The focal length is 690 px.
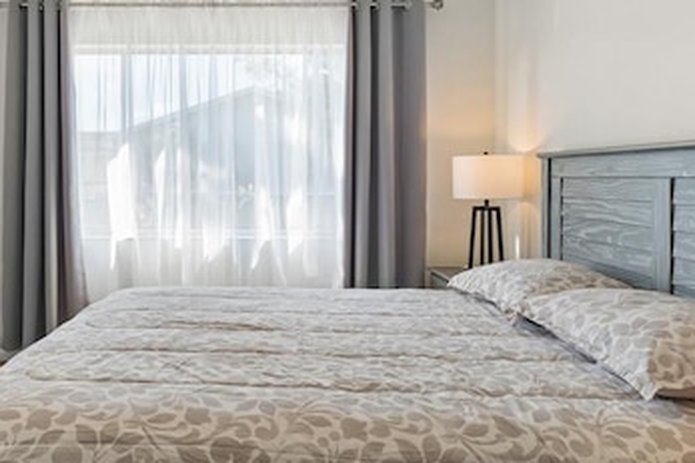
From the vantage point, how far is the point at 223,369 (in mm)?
1862

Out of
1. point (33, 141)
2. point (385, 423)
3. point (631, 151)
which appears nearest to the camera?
point (385, 423)

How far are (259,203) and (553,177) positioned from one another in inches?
68.7

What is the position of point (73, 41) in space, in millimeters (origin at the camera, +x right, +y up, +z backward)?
(-1728, 1195, -4089)

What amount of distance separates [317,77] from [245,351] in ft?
8.34

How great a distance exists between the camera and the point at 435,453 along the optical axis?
1508 millimetres

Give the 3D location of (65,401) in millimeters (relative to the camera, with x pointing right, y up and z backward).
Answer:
(-651, -390, -1557)

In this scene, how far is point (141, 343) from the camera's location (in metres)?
2.10

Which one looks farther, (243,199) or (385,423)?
(243,199)

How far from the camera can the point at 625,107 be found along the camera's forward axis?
290cm

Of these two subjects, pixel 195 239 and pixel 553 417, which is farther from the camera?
pixel 195 239

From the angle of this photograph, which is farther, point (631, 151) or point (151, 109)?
point (151, 109)

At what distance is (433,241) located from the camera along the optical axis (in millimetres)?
4479

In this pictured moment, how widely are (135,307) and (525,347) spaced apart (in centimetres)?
142

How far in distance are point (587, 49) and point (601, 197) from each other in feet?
2.33

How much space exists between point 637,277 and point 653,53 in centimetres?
84

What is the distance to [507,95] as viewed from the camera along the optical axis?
4.23 meters

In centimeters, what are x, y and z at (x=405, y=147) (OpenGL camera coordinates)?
(35, 53, -432)

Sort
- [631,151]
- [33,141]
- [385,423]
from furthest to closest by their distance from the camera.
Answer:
[33,141] > [631,151] > [385,423]

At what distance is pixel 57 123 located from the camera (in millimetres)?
4004

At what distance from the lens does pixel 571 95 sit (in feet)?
11.1

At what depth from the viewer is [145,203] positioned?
4.21m

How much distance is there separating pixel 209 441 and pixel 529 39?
3.08m
